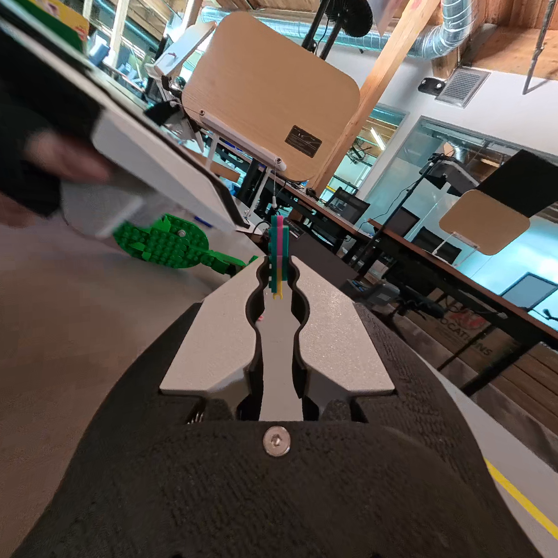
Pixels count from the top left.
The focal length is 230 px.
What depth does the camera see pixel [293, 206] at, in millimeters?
About 2059 mm.
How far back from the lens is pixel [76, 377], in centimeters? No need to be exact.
About 14 cm.
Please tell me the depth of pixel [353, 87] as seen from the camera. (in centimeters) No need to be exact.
About 48 cm.
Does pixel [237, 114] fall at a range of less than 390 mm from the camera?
No.
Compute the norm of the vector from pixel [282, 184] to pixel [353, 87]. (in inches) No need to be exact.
About 67 in.
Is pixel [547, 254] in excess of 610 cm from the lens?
No.
